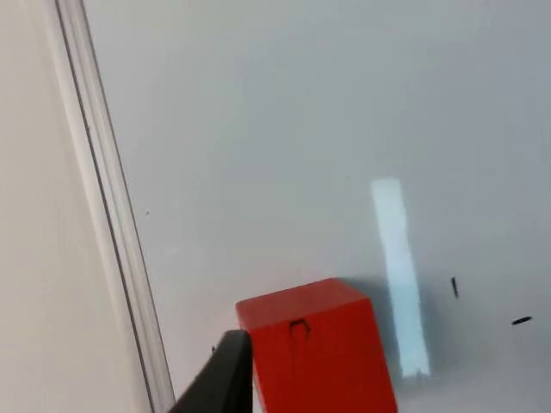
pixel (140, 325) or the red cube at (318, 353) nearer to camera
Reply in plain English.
Should be the red cube at (318, 353).
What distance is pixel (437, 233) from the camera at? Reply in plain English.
About 278 millimetres.
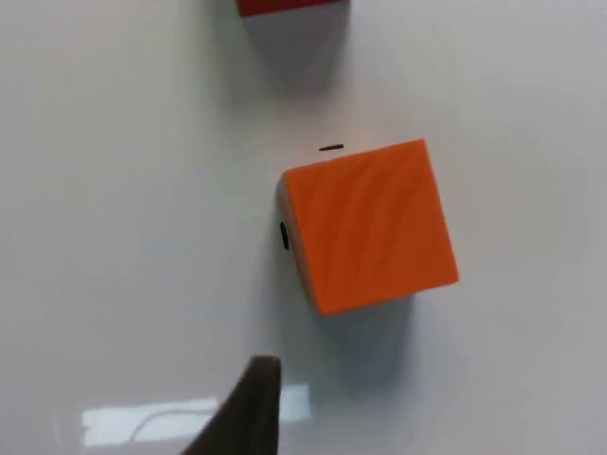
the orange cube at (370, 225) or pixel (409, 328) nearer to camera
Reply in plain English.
Should be the orange cube at (370, 225).
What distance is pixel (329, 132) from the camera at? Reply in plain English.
About 244 millimetres.
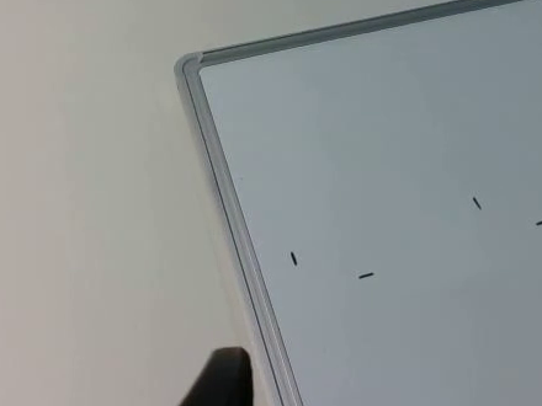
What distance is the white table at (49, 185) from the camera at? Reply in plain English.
About 513 millimetres.
